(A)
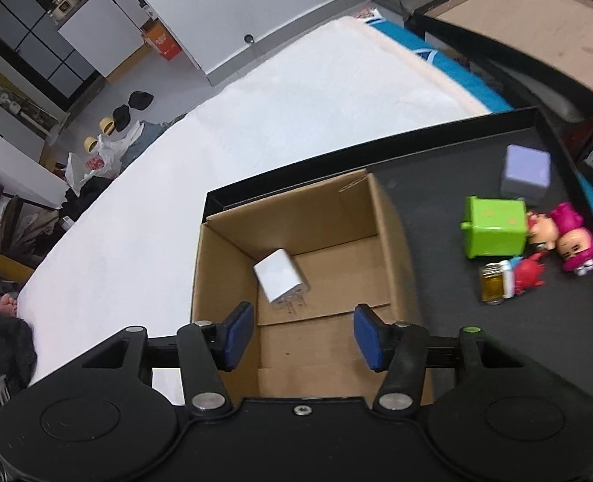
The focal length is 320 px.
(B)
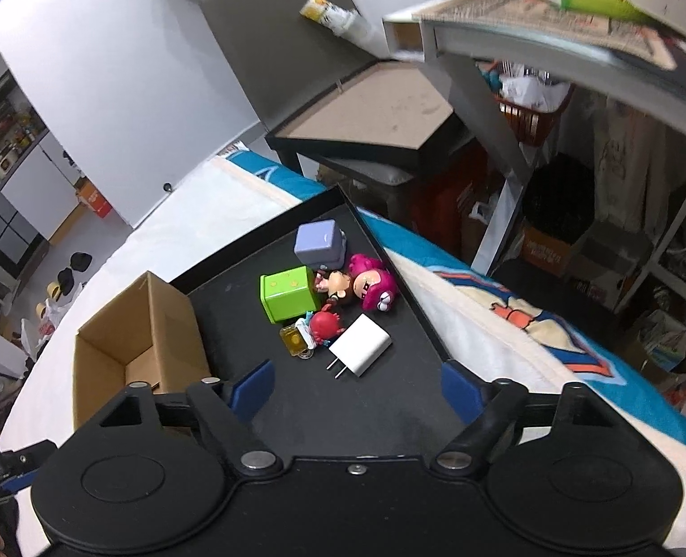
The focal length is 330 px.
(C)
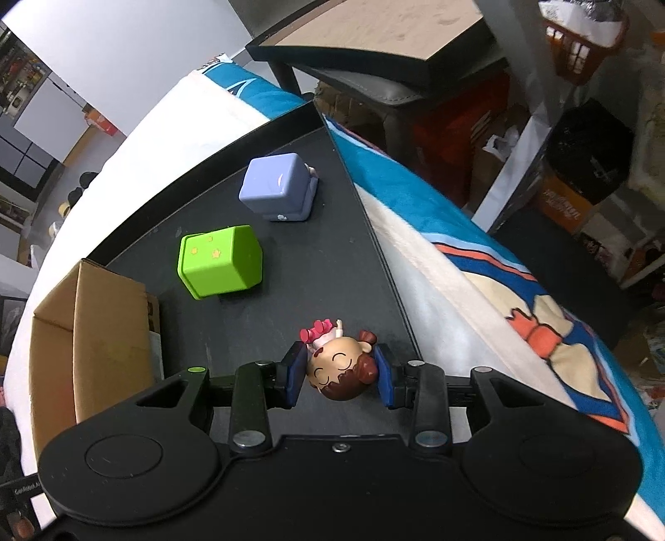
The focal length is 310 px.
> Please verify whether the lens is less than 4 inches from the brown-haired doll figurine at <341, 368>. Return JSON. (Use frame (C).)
{"answer": false}
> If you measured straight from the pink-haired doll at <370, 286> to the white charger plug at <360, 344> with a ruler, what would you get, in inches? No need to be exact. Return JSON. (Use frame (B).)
{"answer_in": 2}
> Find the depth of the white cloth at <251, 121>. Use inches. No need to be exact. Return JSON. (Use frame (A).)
{"answer_in": 17}
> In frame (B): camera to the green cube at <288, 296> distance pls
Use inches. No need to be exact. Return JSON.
{"answer_in": 12}
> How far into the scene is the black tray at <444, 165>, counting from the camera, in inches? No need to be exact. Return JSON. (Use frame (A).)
{"answer_in": 11}
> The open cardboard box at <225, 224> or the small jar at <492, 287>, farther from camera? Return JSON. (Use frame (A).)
{"answer": "open cardboard box"}
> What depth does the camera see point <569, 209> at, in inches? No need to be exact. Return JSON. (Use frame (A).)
{"answer_in": 8}
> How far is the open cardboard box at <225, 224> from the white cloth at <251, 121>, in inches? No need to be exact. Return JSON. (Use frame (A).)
{"answer_in": 9}
